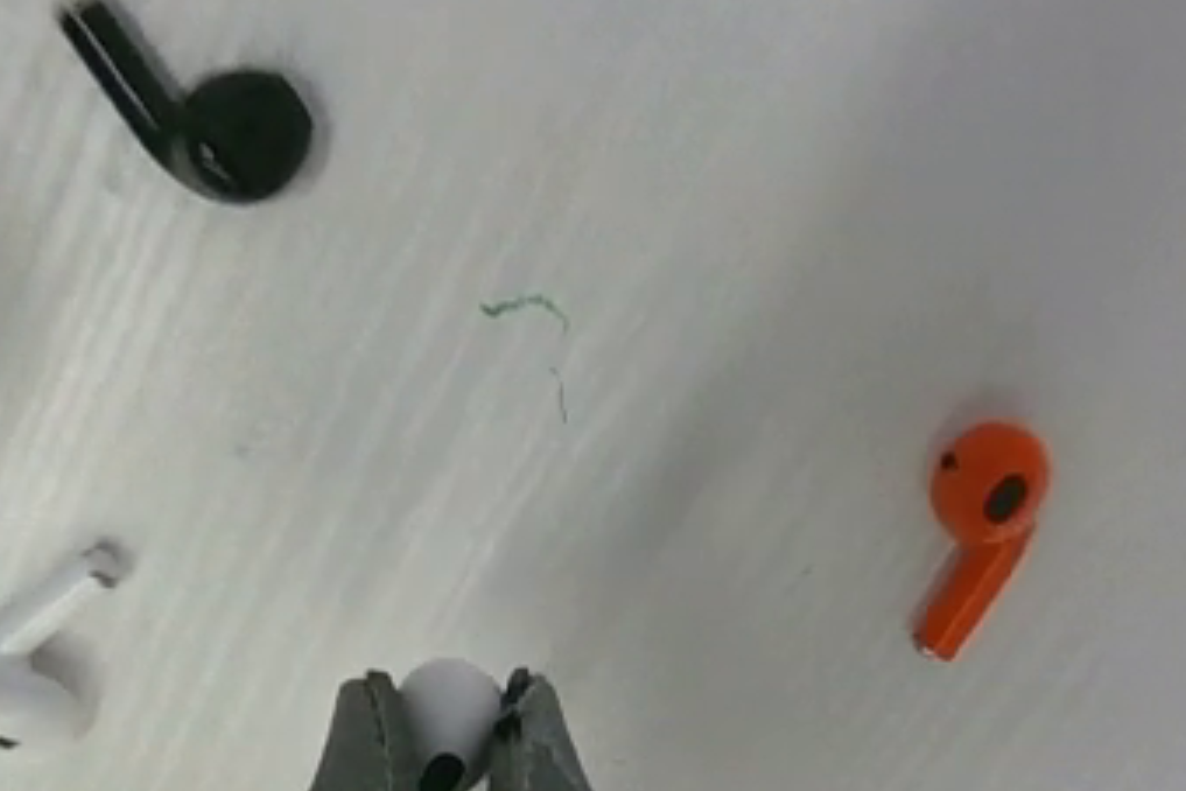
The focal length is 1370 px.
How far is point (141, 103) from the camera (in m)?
0.160
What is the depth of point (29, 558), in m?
0.183
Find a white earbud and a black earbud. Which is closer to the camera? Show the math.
White earbud: pixel (15, 705), depth ≈ 17.9 cm
Black earbud: pixel (236, 138), depth ≈ 15.7 cm
Comparison: 15.7 < 17.9
Closer: black earbud
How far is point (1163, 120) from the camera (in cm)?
16.1
